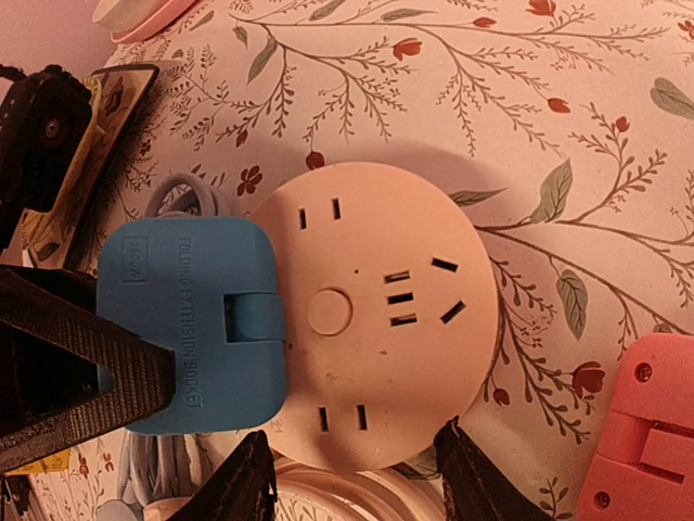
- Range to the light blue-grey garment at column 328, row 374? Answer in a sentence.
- I don't see the light blue-grey garment anywhere in the frame.
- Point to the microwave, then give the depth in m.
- I can't spot any microwave.
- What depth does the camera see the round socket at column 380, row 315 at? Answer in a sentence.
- The depth of the round socket at column 380, row 315 is 0.106 m.
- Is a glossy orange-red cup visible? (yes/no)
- no
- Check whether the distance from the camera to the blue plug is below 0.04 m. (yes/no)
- no
